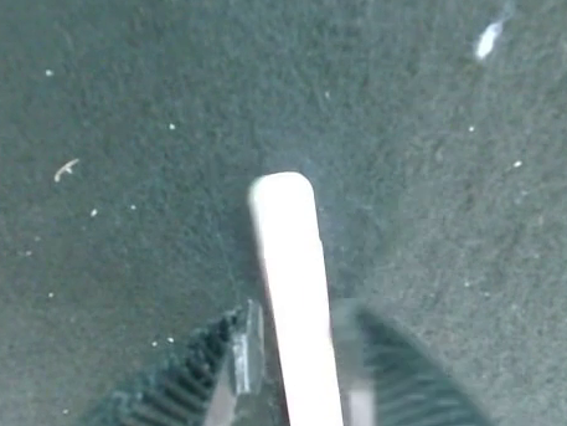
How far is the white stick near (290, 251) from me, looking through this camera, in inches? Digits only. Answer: 5.4
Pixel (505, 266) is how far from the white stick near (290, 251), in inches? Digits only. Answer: 2.1
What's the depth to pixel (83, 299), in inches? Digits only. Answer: 5.9
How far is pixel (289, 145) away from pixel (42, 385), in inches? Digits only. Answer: 3.8
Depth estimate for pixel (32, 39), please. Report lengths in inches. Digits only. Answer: 5.3
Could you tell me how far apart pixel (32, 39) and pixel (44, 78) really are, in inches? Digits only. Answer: 0.4
